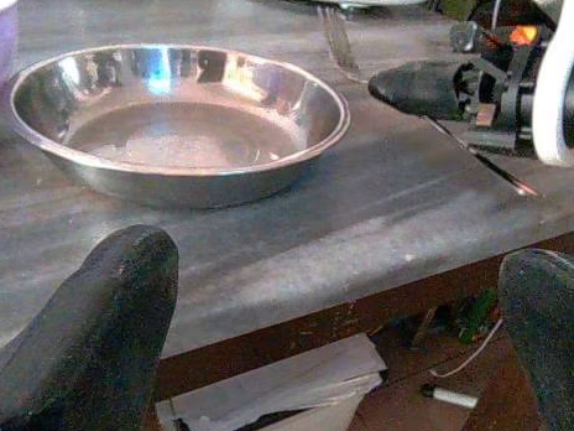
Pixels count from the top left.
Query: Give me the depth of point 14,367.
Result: 6.1 centimeters
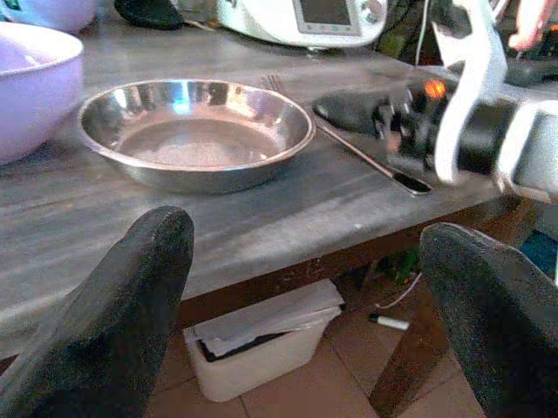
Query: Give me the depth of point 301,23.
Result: 54.4 centimeters
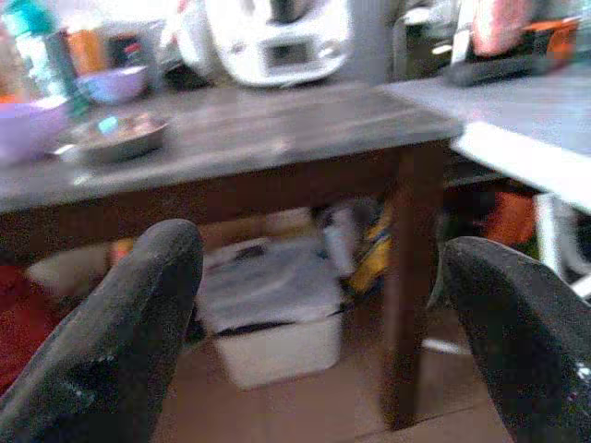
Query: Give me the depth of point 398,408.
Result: 81.4 centimeters
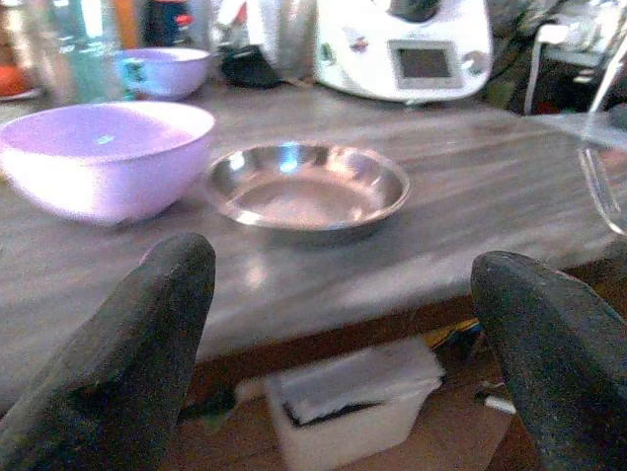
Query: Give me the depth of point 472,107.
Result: 64.7 centimeters
